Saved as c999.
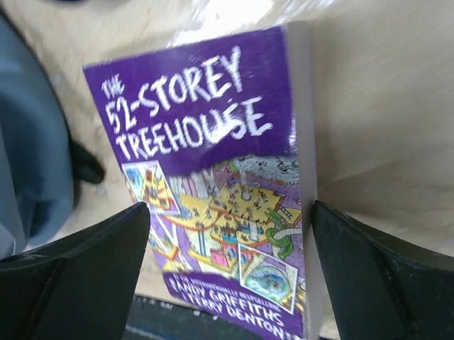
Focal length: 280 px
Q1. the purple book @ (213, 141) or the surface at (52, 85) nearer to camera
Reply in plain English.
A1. It looks like the purple book @ (213, 141) is nearer.

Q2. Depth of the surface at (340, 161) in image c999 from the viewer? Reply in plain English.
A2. I'd say 0.136 m.

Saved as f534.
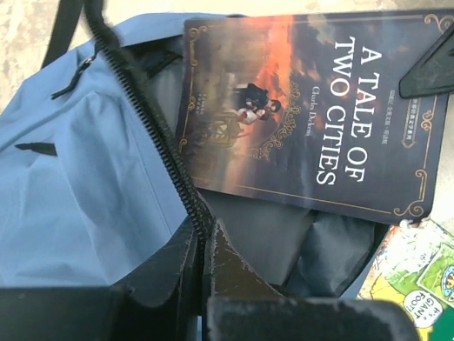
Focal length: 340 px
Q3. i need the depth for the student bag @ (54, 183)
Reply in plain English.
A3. Maybe 0.339 m.

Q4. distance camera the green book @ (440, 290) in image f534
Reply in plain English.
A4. Around 0.266 m.

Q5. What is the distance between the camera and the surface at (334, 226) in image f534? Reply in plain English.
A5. Looks like 0.269 m.

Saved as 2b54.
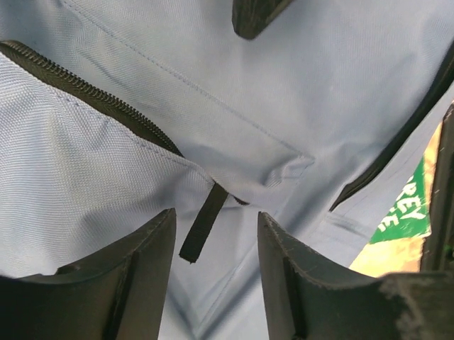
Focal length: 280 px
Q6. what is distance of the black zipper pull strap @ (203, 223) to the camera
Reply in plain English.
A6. 0.142 m, roughly.

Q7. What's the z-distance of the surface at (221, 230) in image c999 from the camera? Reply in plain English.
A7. Close to 0.157 m.

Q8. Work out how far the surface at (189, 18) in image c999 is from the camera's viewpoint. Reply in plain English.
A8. About 0.139 m from the camera.

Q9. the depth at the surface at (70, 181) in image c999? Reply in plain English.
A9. The depth is 0.255 m.

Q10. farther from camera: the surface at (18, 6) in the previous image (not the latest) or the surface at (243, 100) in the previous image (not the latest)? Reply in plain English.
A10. Farther: the surface at (18, 6) in the previous image (not the latest)

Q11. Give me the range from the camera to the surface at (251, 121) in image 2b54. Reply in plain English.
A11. Close to 0.187 m.

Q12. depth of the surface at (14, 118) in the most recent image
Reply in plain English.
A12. Around 0.117 m.

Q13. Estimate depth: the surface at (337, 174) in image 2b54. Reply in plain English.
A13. The depth is 0.198 m.

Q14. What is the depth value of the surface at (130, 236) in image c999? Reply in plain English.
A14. I'd say 0.121 m.

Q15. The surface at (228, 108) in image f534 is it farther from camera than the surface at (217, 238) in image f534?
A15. yes

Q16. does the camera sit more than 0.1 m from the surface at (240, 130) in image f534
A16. yes

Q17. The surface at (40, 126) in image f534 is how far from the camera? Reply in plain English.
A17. About 0.358 m from the camera.

